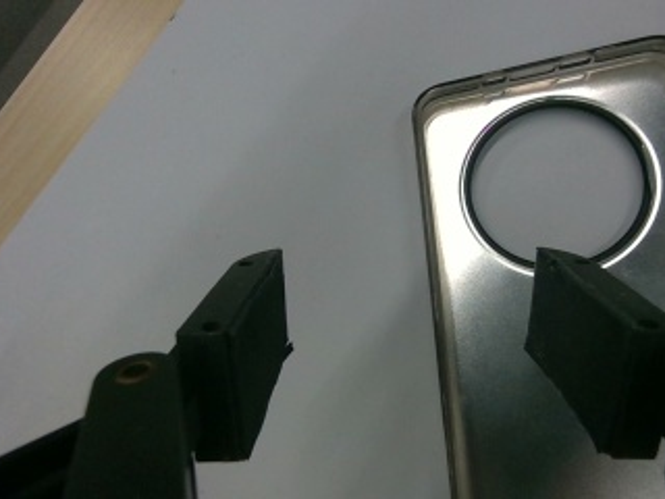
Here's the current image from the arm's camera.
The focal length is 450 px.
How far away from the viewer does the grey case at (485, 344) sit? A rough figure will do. 0.14 m.
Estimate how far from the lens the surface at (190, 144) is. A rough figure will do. 0.20 m.
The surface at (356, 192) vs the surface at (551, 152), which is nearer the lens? The surface at (551, 152).
